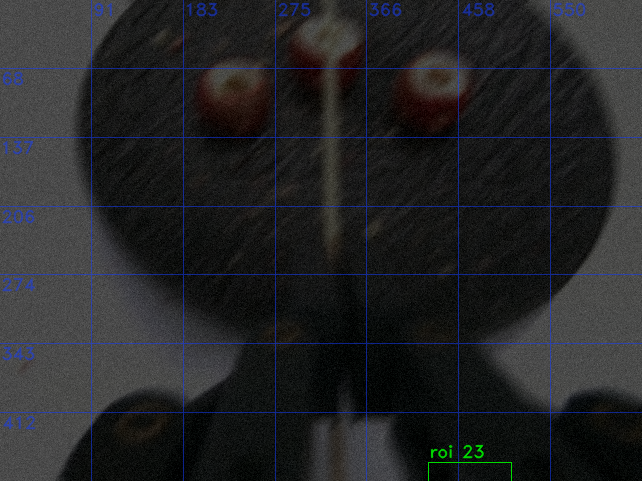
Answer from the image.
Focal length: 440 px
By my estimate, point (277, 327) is 3 inches from the camera.
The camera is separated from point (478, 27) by 8 inches.
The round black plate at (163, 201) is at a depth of 6 inches.
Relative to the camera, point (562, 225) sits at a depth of 6 inches.
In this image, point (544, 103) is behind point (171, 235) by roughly 2 inches.
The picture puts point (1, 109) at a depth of 7 inches.
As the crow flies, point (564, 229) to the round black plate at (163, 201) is 6 inches.
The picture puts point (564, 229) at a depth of 6 inches.
